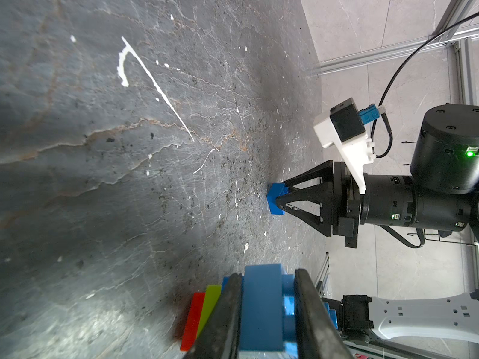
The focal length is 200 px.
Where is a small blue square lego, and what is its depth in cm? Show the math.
Location: (275, 194)
Opposite edges: (273, 214), (280, 182)
Apparent size = √((280 - 273)² + (214 - 182)²) = 33 px
True size ≈ 4.4 cm
Distance = focal length × true size / apparent size = 200 × 4.4 / 33 = 26.7 cm
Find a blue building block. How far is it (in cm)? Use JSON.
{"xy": [261, 317], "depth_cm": 8.2}
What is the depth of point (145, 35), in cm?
12.2
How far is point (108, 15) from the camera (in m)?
0.104
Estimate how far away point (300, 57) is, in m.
0.488
